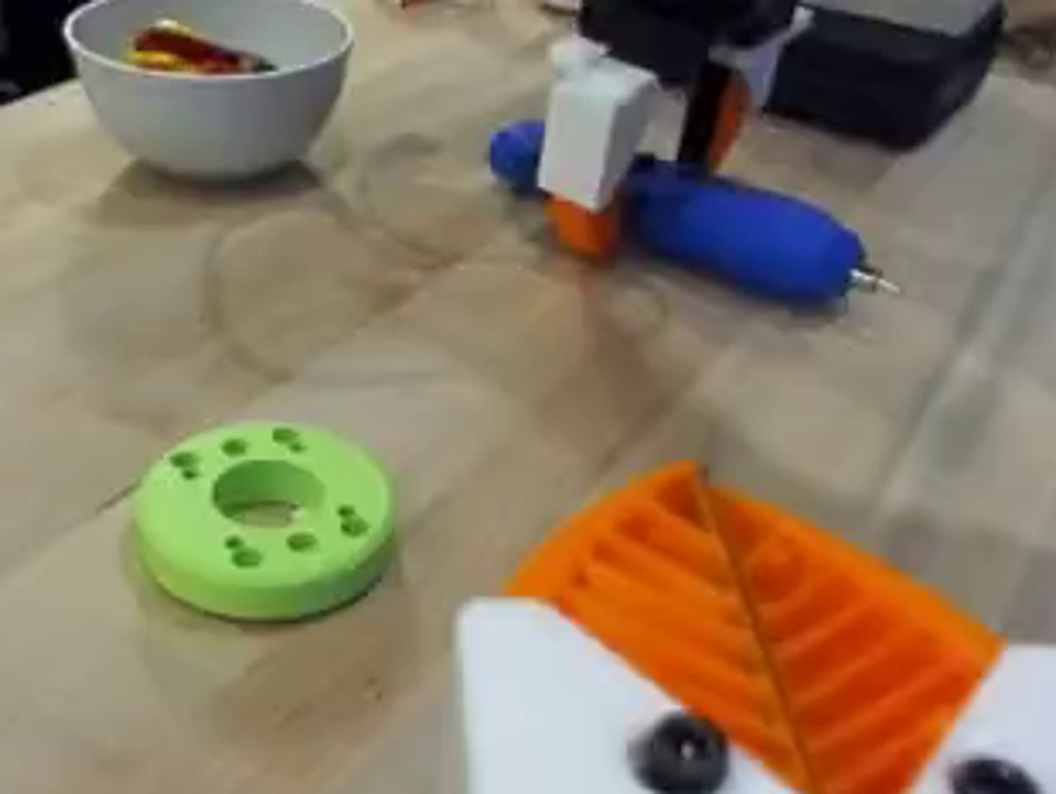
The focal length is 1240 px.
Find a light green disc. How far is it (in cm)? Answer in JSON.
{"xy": [267, 495], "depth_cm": 44.3}
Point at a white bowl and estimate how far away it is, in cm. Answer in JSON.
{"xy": [199, 124], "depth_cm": 61.4}
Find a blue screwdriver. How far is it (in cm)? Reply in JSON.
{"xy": [761, 240], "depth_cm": 57.7}
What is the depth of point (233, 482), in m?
0.436
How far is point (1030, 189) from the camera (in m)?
0.726
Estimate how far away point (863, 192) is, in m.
0.709
